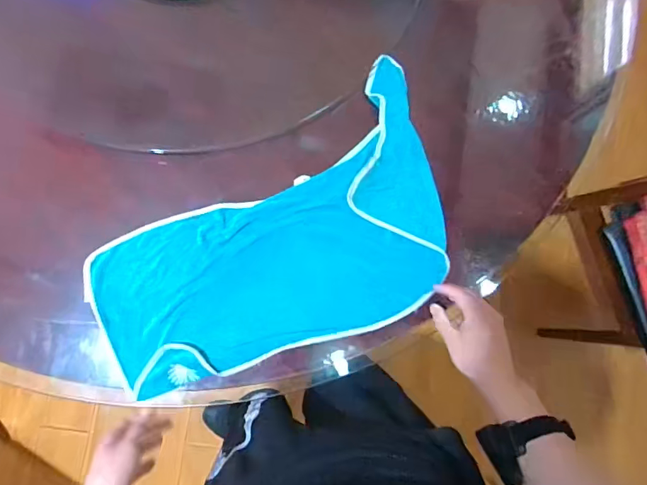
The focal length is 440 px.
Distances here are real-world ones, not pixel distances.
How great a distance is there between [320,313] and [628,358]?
128.3cm

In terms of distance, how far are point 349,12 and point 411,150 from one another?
0.356 metres

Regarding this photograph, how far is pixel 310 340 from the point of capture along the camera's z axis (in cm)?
66.3

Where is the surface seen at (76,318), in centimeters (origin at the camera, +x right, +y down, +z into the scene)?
(-38.7, 11.9, 65.9)

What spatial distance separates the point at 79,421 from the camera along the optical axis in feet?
4.445

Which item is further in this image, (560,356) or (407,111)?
(560,356)

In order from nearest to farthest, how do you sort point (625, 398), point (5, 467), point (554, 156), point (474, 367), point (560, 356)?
point (474, 367)
point (554, 156)
point (5, 467)
point (625, 398)
point (560, 356)

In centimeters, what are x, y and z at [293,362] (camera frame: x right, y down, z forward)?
(-4.7, 18.1, 65.8)

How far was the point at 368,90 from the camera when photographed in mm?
720

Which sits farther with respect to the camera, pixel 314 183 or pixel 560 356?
pixel 560 356

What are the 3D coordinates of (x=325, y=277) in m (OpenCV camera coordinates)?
(0.001, 0.054, 0.677)

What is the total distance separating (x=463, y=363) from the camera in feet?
1.932

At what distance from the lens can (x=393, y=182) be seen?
0.695 m

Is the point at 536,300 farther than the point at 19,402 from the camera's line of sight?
Yes

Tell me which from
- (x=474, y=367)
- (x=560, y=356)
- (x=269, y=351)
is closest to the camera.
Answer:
(x=474, y=367)

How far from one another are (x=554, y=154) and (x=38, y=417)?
1550 mm

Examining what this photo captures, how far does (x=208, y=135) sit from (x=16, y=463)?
48.56 inches

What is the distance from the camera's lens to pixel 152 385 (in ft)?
2.043

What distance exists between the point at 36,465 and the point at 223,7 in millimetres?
1414

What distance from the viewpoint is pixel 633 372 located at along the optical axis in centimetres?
146.6

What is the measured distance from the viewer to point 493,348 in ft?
1.894

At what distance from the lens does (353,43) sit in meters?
0.896

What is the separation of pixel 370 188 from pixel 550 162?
0.320m
